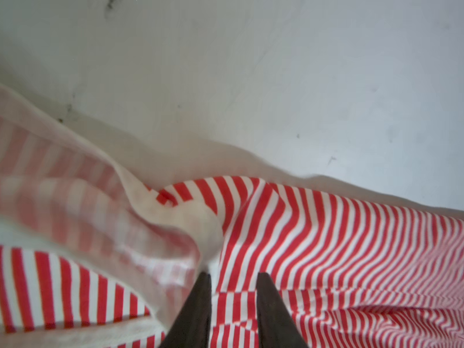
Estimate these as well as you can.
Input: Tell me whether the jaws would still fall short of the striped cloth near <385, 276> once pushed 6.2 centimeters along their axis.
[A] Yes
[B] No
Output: [B] No
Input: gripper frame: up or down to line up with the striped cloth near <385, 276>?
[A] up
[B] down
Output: [B] down
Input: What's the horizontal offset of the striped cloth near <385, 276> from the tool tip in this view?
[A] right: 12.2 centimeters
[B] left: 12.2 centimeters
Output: [A] right: 12.2 centimeters
